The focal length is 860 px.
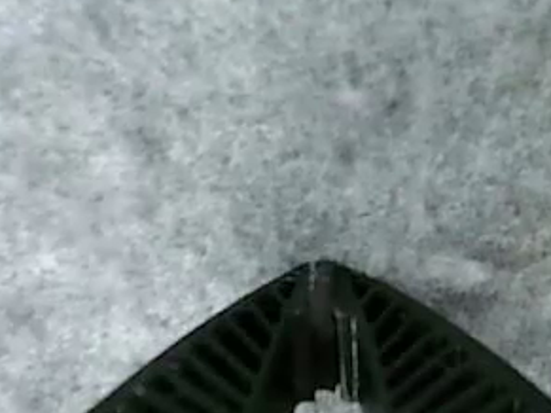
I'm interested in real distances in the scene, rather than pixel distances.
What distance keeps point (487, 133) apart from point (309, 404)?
0.154ft

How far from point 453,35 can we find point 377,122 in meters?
0.015

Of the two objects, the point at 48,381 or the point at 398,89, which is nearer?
the point at 398,89

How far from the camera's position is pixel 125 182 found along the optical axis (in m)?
0.115

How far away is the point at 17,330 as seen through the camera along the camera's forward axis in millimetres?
126

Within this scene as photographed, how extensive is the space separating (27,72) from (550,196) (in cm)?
6.8

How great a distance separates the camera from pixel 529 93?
10.5 centimetres

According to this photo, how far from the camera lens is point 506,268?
0.115m

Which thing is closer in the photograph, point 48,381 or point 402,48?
point 402,48

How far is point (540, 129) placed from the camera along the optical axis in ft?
0.350

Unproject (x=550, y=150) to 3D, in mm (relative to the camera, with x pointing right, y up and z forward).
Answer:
(35, 7, 108)

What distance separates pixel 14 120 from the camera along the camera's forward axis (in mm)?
113

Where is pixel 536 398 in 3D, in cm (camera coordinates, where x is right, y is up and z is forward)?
(2.8, -2.1, 9.3)

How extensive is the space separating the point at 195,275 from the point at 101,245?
0.013 metres

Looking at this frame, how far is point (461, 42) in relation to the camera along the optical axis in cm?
10.3

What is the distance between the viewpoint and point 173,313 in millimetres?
122

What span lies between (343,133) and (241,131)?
13 millimetres

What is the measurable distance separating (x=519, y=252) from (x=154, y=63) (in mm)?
54

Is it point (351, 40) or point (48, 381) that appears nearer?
point (351, 40)

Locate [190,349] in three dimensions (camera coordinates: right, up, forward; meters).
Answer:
(-0.010, -0.017, 0.106)

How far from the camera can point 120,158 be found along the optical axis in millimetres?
114
